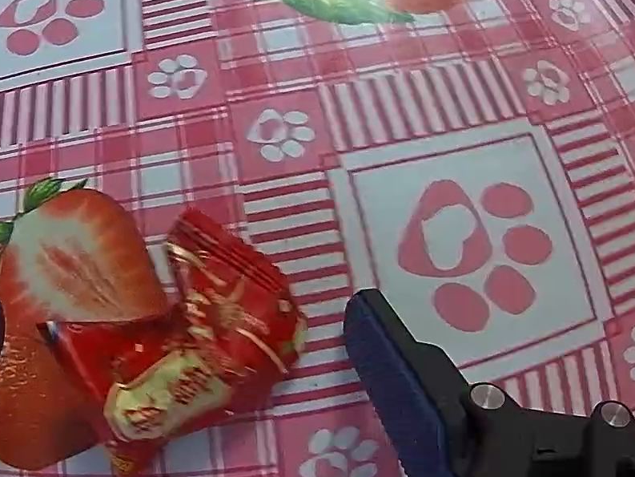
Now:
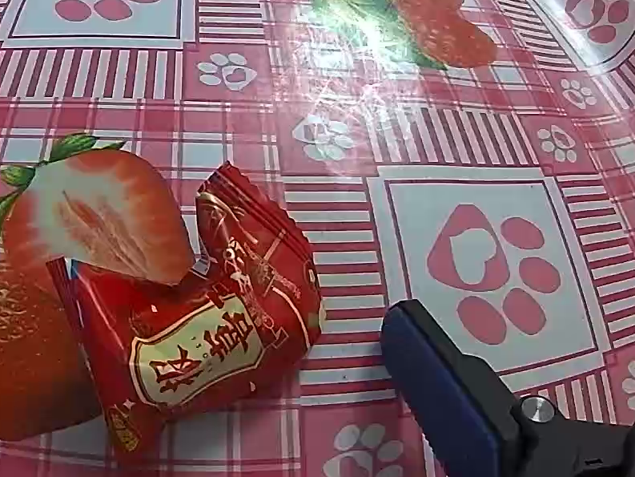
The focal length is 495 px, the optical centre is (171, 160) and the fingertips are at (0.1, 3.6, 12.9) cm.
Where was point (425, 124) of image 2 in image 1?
[391, 95]
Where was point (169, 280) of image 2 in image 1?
[145, 314]
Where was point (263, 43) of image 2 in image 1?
[212, 36]
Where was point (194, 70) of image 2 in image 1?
[144, 84]
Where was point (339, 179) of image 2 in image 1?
[299, 179]
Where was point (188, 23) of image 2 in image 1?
[134, 30]
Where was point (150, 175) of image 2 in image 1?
[114, 211]
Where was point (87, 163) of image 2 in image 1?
[57, 208]
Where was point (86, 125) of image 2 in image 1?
[50, 168]
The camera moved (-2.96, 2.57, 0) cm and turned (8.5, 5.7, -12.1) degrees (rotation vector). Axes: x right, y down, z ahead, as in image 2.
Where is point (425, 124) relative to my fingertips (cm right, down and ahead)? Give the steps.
Same point in image 1: (391, 95)
Lens distortion: too large to triangulate
Depth by eye ≈ 14.7 cm
Right of the camera ≈ 8.3 cm
Down from the camera ≈ -1.2 cm
From the fingertips = (right, down, depth) − fingertips = (8.3, -1.2, 14.7) − (0.1, 3.6, 12.9) = (8.2, -4.8, 1.8) cm
Would the fingertips close on that exact spot? no
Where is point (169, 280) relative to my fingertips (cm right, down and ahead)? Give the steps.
Same point in image 1: (145, 314)
Lens distortion: small
Without the rotation = (145, 314) rotated by (-8.5, -5.7, 12.1) degrees = (50, 386)
Parallax in x = 50 − 169 = -119 px
Pixels from centre = 50 − 171 = -121 px
Depth = (focal length × move right − pixels from centre × move ahead) / parallax = (495 × (-2.96) − (-121) × 0) / (-119) = (-1465.2 − 0) / (-119) = -1465.2 / (-119) = 12.3 cm
Right of the camera = (x − centre x) × depth / focal length = (169 − 171) × 12.3 / 495 = 0.0 cm
Down from the camera = (y − centre y) × depth / focal length = (280 − 160) × 12.3 / 495 = 3.0 cm
From the fingertips = (right, down, depth) − fingertips = (0.0, 3.0, 12.3) − (0.1, 3.6, 12.9) = (-0.1, -0.6, -0.6) cm
Would the fingertips close on that exact spot? yes
